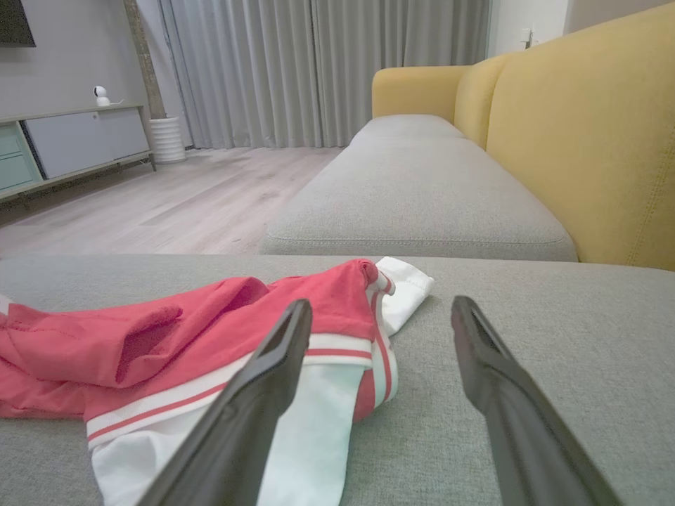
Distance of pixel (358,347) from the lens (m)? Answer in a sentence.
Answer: The camera's distance to pixel (358,347) comes out to 0.18 meters.
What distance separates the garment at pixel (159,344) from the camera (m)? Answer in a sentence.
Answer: The garment at pixel (159,344) lies at roughly 0.22 meters from the camera.
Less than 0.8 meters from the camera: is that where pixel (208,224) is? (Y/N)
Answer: N
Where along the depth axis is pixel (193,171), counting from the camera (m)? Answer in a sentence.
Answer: Pixel (193,171) is at a depth of 2.84 meters.
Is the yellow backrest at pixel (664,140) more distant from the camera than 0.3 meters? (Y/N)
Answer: Y
